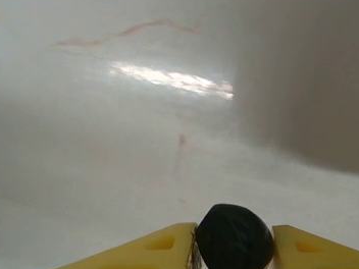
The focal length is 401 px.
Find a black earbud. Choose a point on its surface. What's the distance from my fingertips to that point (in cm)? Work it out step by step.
Where the fingertips would meet: pixel (236, 243), depth ≈ 9.4 cm
Black earbud: pixel (233, 242), depth ≈ 8.0 cm
Ahead = object depth − fingertip depth = 8.0 − 9.4 = -1.4 cm
Right of the fingertips ≈ -0.1 cm
Down from the fingertips ≈ -0.5 cm
Straight-line distance = √(ahead² + right² + down²) = √((-1.4)² + (-0.1)² + (-0.5)²) = 1.5 cm
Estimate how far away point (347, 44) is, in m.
0.090
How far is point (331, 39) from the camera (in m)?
0.091
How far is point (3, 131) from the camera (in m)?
0.138
